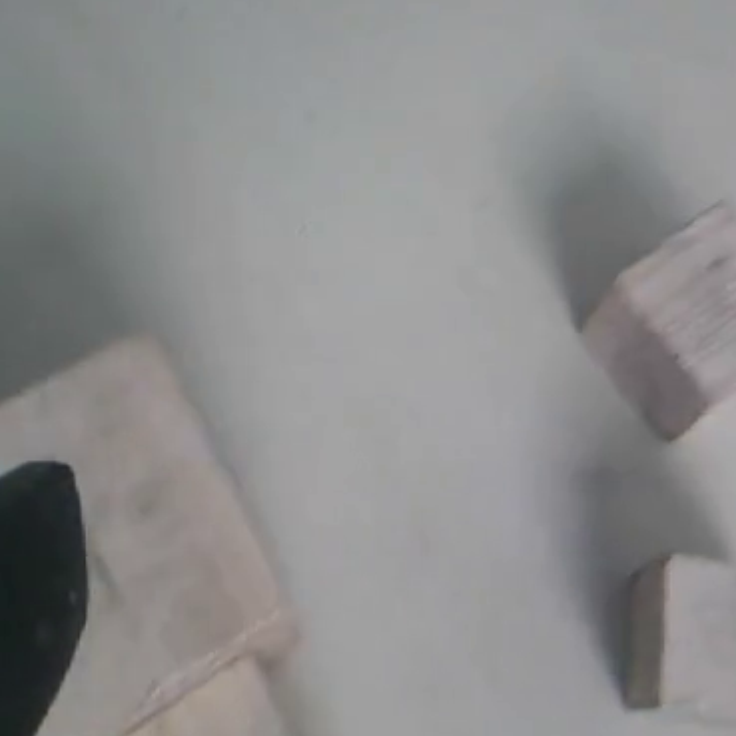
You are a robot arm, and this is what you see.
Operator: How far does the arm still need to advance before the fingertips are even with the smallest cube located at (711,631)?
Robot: 12.1 centimeters more.
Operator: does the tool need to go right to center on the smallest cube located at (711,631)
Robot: yep
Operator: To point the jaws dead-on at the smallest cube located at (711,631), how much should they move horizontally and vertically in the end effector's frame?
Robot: Go 7.0 centimeters to the right and 12.1 centimeters down.
